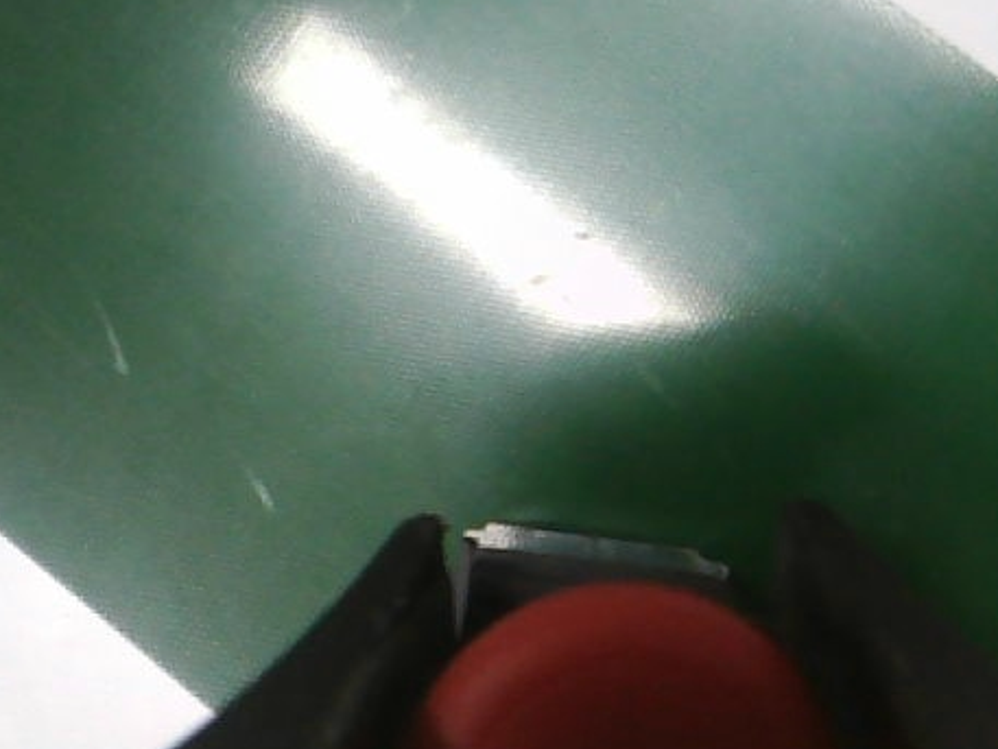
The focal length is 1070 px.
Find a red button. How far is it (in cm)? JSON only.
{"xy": [623, 715], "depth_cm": 8.5}
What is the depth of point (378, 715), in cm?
8.1
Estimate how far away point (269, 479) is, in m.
0.167
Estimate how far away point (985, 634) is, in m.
0.158
